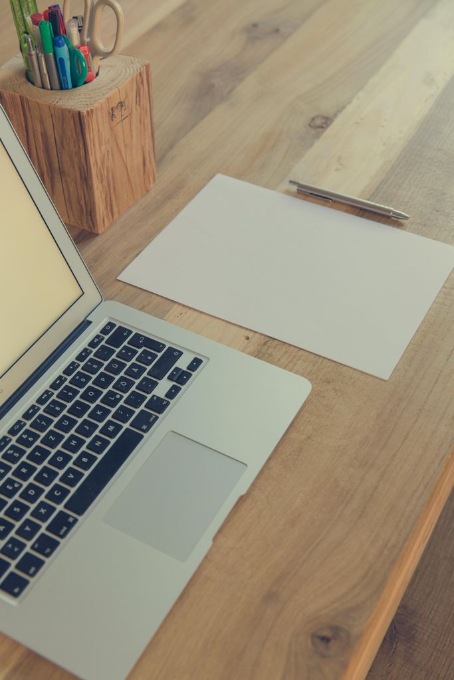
range to the silver pen at [347, 200]: 1.092 meters
range to the black keyboard key at [104, 472]: 0.839 meters
range to the blue pen at [62, 62]: 0.975 meters
range to the spot at [169, 481]: 0.844 meters
range to the spot at [136, 417]: 0.874 meters
